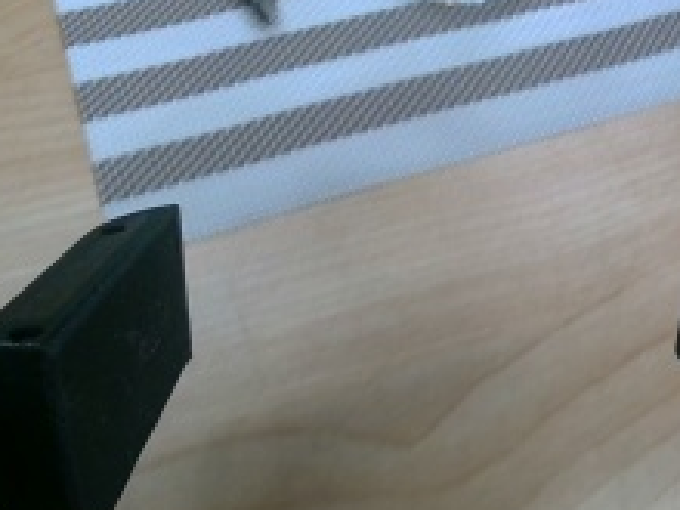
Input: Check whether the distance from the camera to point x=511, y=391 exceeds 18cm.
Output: no
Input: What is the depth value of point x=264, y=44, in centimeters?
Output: 17.0cm
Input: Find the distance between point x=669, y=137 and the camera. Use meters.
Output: 0.163m
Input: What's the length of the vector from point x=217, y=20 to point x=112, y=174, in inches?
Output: 2.0in
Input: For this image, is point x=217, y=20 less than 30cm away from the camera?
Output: yes
